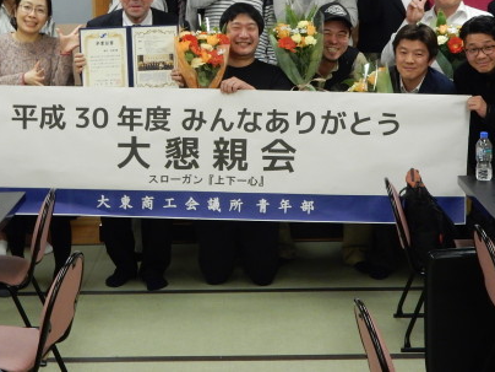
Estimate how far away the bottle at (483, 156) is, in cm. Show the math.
Endpoints: (484, 131), (483, 181)
Actual size ≈ 20.9 cm
Size in the image = √((484 − 483)² + (181 − 131)²) = 50 px
Focal length ≈ 1160 px
Distance from the camera = focal length × actual size / size in the image = 1160 × 20.9 / 50 = 484.9 cm
